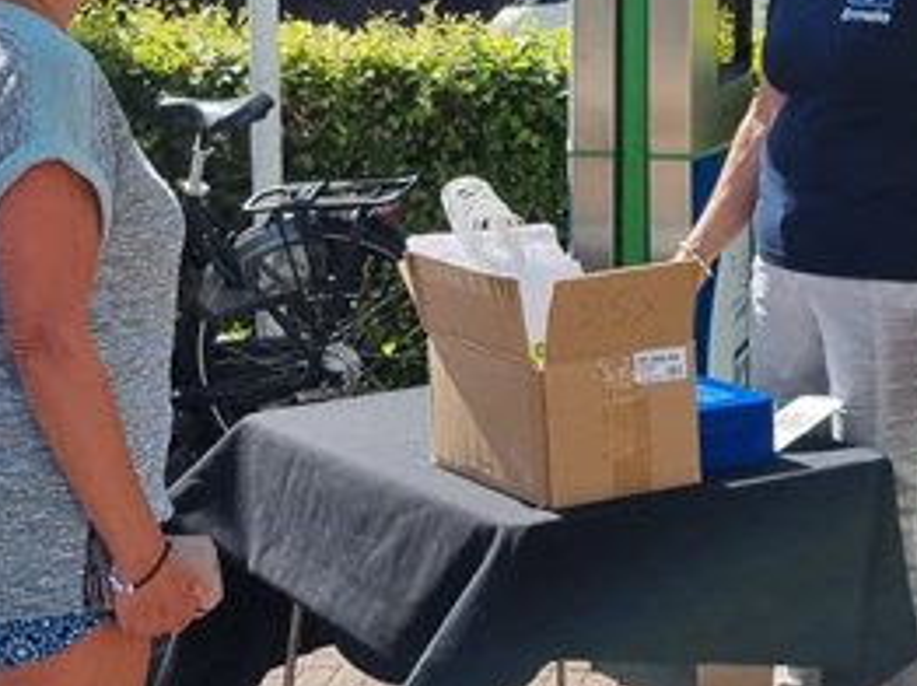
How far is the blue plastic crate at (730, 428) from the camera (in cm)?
387.5
